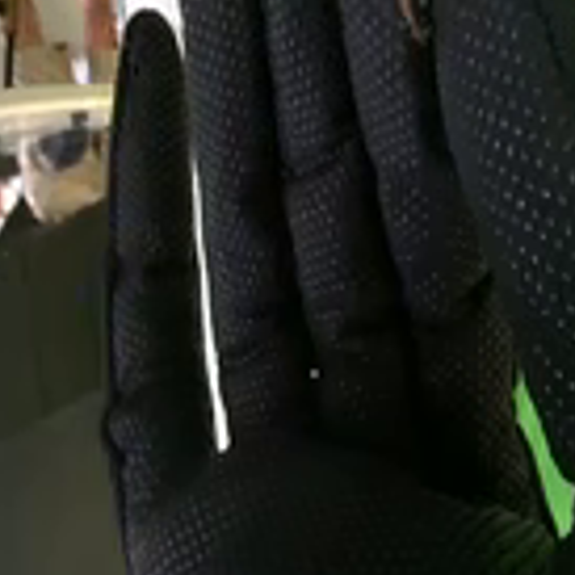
Query: Which one's nearer, the spot at pixel (x=48, y=522) or the spot at pixel (x=564, y=514)?
Result: the spot at pixel (x=48, y=522)
Query: does the camera sit more than 10 inches from the spot at pixel (x=44, y=262)
Write 1 for yes and 0 for no.
Result: 1
Query: What is the distance between the camera and the spot at pixel (x=60, y=568), in inches? Roughly is fine. Say it as you would aloud.
Result: twenty-nine inches
Query: How far would I have to move to get from the spot at pixel (x=44, y=262) to the spot at pixel (x=94, y=245) in a straight line, in inches? Roughly is fine. Say it as you would aloud.
Result: three inches
Query: Between the spot at pixel (x=564, y=514) and the spot at pixel (x=60, y=568), how far is it, in inches? Roughly is fine. Say it as you would aloud.
Result: forty-nine inches
Query: What's the spatial distance between the spot at pixel (x=48, y=522) and the spot at pixel (x=86, y=488), in inches? Roughly is fine. Say it as you would aloud.
Result: two inches
Query: please estimate depth for the spot at pixel (x=31, y=426)
Give it in inches. Roughly is fine. Say it as you would aloud.
Result: twenty-eight inches
